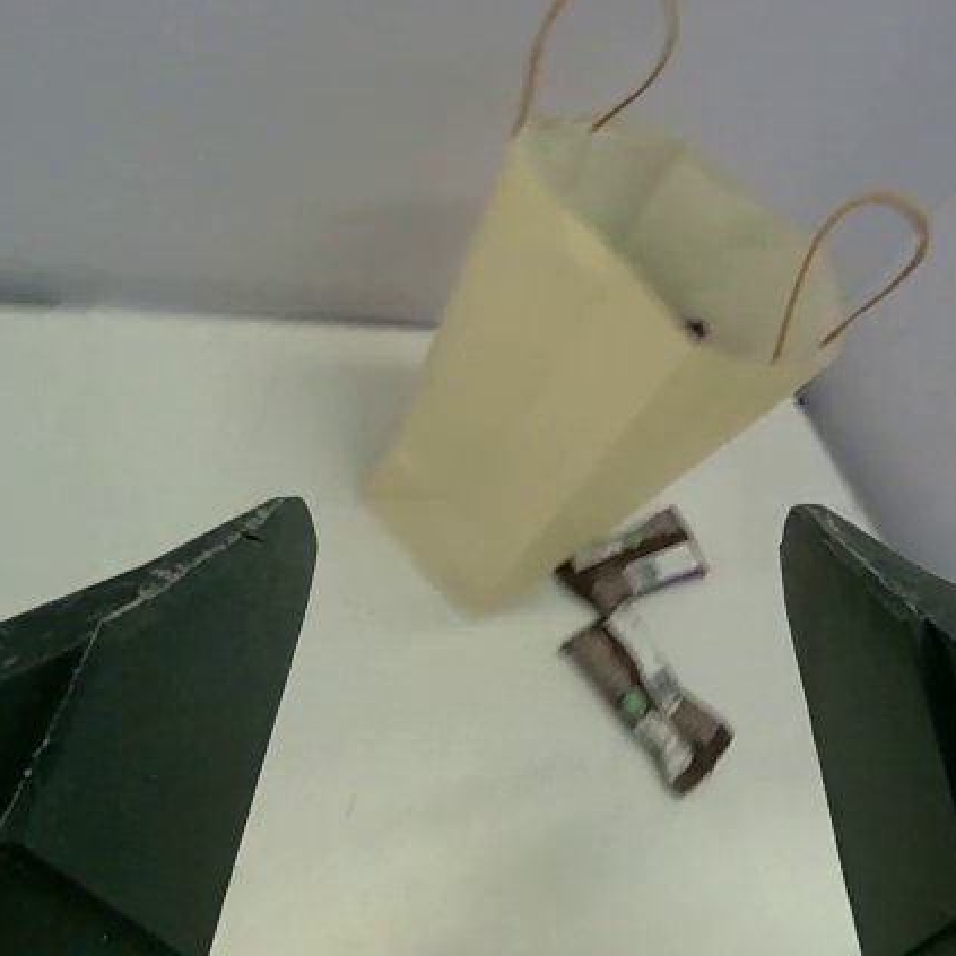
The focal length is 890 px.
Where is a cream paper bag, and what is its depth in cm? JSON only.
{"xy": [570, 396], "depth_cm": 47.3}
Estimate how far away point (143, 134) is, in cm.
51.9
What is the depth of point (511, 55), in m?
0.570
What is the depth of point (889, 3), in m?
0.644
